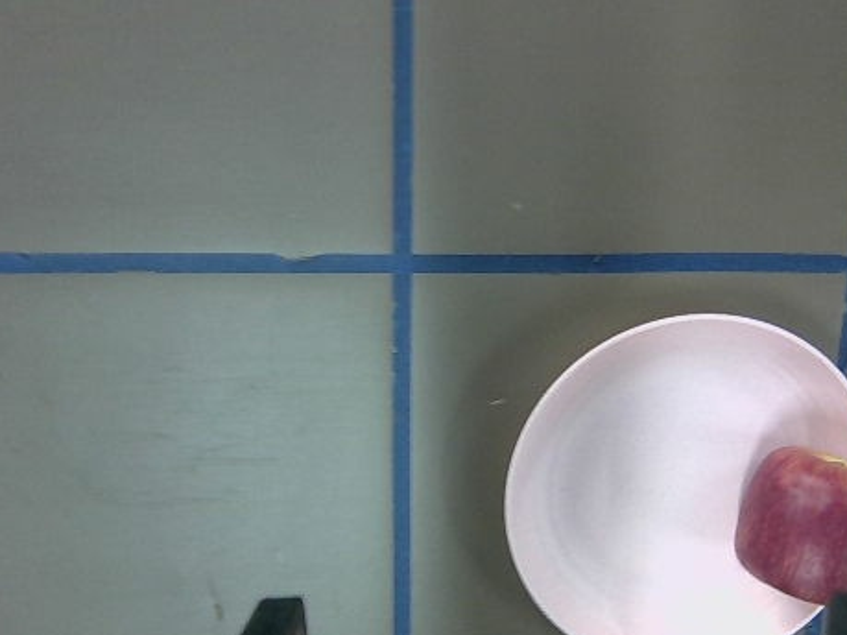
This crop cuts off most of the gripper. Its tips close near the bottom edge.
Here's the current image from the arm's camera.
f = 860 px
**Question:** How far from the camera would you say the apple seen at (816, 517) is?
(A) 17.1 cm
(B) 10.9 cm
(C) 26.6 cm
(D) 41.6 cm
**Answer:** (D) 41.6 cm

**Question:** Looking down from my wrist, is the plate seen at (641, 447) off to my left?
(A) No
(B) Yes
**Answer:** (A) No

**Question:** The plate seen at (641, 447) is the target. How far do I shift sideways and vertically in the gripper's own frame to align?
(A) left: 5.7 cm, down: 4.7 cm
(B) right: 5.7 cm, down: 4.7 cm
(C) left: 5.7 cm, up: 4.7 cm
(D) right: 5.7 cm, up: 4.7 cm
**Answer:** (B) right: 5.7 cm, down: 4.7 cm

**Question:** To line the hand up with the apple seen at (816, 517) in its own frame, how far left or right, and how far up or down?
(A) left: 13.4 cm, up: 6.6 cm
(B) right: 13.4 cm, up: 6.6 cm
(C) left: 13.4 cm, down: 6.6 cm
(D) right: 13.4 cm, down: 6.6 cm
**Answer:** (D) right: 13.4 cm, down: 6.6 cm

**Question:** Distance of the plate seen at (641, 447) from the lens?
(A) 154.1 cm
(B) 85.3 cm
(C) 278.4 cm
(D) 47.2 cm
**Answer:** (D) 47.2 cm

